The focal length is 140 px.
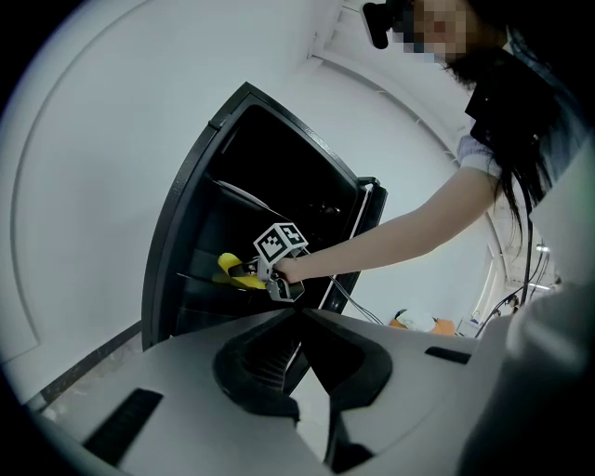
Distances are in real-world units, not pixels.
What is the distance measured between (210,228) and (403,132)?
1.841 m

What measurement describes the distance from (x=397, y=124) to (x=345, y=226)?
5.261ft

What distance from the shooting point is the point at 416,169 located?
1.077 m

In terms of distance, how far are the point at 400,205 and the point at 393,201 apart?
87 mm

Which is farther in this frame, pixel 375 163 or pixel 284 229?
pixel 375 163

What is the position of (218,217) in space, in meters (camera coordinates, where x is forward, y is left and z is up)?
(0.458, 0.281, 0.073)

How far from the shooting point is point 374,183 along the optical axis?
1.076 ft

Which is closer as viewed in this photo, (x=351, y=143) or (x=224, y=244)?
(x=224, y=244)

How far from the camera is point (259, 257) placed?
0.285 meters

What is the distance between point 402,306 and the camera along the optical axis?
1.099m

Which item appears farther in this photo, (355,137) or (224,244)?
(355,137)

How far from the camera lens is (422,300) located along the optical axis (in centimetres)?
115.7

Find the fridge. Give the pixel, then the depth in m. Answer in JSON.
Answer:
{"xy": [201, 232], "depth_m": 0.431}

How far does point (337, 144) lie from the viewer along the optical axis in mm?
903

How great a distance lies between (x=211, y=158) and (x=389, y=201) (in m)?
1.240

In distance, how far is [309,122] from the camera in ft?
2.753

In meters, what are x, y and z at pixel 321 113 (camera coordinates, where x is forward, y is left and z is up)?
(0.844, -0.173, 0.928)

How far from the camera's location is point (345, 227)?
0.351 meters
